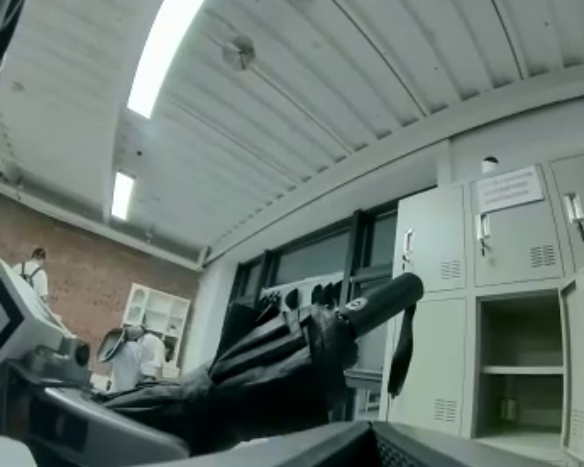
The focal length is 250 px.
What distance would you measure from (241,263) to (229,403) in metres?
4.33

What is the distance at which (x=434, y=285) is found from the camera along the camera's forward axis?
2.424 feet

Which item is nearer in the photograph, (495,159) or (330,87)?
(495,159)

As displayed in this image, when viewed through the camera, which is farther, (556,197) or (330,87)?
(330,87)

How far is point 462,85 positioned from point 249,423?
2.09m

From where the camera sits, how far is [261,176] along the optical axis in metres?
2.94

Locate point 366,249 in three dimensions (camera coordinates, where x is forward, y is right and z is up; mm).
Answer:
(2318, 678, -135)

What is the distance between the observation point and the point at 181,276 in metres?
4.61

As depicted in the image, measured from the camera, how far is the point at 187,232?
14.556ft

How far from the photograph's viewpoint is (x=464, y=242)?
2.363 feet

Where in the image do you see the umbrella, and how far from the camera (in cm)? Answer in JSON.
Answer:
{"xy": [290, 337], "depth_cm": 15.5}

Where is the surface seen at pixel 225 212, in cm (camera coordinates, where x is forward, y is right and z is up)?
(370.6, -90.0, 29.6)

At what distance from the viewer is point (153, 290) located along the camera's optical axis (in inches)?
166.73

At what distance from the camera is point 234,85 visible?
200.6 centimetres

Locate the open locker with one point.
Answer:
(522, 361)

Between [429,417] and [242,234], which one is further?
[242,234]

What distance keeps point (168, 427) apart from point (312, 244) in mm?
3035

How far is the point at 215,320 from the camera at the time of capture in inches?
150.22

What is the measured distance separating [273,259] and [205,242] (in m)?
1.60
